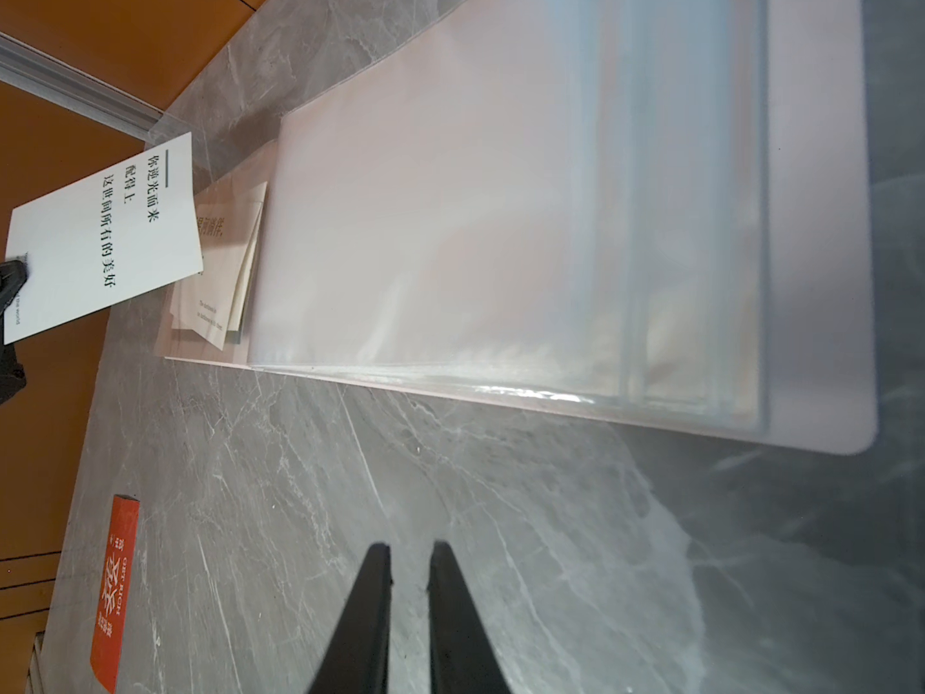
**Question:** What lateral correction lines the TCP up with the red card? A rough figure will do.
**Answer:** Left by 274 millimeters

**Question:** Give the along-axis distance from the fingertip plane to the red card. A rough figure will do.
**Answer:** 214 millimeters

